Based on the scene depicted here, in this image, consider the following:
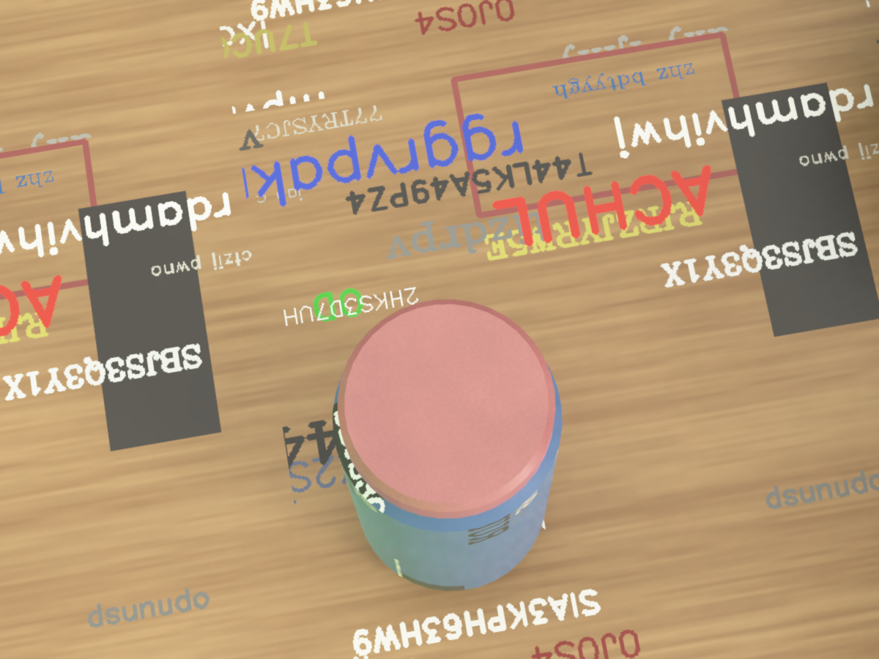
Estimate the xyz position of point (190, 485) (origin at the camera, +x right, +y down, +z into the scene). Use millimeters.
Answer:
(-87, 54, 702)

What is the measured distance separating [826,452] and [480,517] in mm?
187

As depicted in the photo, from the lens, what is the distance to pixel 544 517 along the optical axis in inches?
27.47

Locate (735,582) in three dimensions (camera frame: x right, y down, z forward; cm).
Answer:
(10.1, 8.7, 69.1)

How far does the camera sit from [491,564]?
2.113 ft

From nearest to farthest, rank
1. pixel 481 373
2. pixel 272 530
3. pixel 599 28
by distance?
pixel 481 373
pixel 272 530
pixel 599 28

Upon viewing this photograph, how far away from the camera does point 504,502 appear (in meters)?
0.562

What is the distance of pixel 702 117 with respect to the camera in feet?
2.410

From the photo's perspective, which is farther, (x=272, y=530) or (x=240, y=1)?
(x=240, y=1)

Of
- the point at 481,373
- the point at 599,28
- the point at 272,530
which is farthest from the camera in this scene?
the point at 599,28

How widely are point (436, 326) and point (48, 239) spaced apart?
0.725 ft

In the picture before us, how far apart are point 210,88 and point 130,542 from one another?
0.170 meters

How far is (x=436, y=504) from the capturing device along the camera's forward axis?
1.791 ft

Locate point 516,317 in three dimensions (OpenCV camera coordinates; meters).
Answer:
(0.027, -0.004, 0.716)

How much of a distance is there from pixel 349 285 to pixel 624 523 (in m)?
0.129

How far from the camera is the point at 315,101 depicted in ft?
2.423

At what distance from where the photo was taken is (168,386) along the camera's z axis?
0.712 meters

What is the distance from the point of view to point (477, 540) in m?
0.586

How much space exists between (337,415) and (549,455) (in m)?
0.061

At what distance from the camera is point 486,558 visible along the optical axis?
2.055 ft

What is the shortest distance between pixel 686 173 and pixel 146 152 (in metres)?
0.197

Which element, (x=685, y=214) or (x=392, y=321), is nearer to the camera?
(x=392, y=321)
